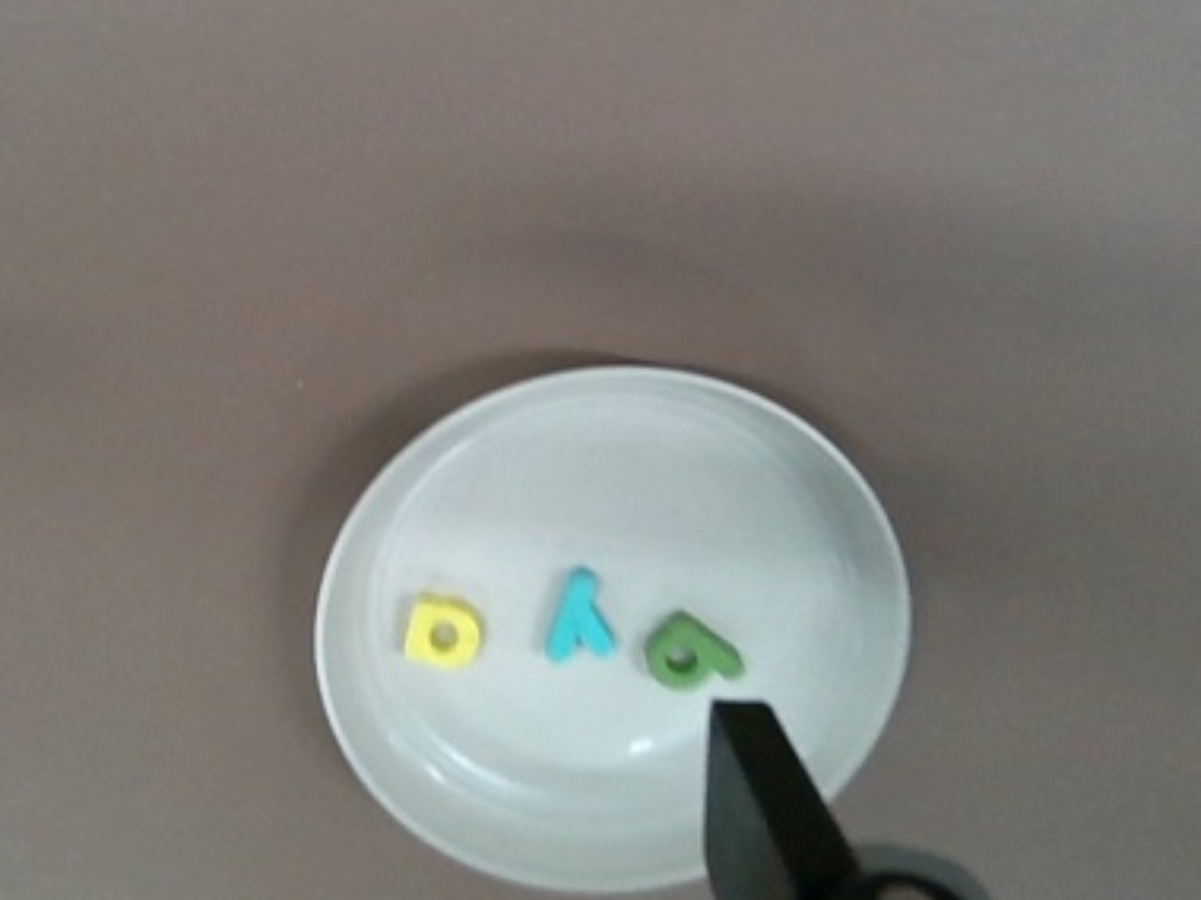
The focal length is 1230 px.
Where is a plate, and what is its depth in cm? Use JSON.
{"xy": [610, 546], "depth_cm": 42.3}
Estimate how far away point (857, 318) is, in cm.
40.5
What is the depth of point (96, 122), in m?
0.39
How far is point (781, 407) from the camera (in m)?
0.39
